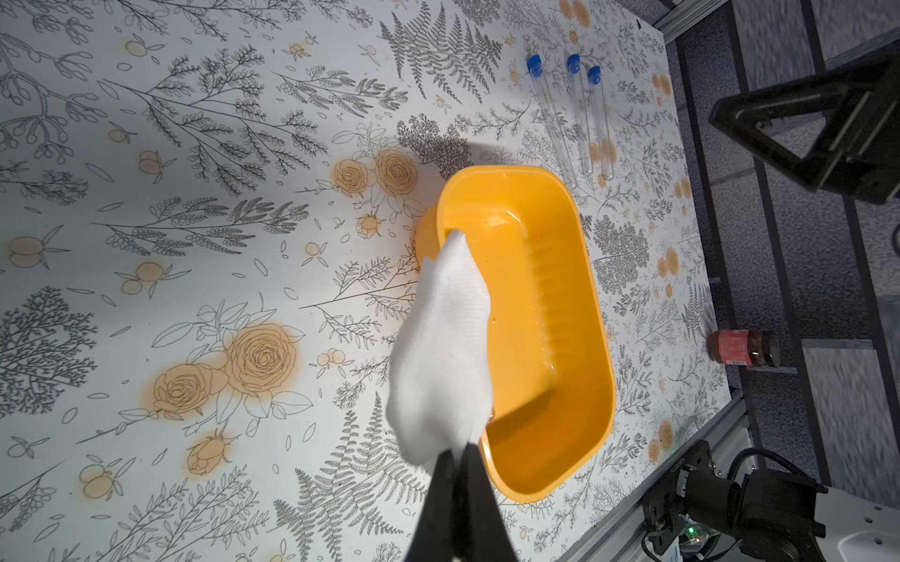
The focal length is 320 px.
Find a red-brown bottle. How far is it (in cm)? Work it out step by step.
Pixel: (736, 346)
Endpoints: (743, 365), (744, 330)
Apparent size = √((744 − 743)² + (365 − 330)²) = 35 px
Physical size ≈ 5.6 cm
Depth = focal length × physical size ÷ apparent size = 320 × 5.6 ÷ 35 = 51.2 cm
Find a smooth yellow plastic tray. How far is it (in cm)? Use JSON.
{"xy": [511, 205], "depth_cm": 33.8}
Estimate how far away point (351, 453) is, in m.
0.23
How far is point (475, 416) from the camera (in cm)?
9.3
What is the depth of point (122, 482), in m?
0.17
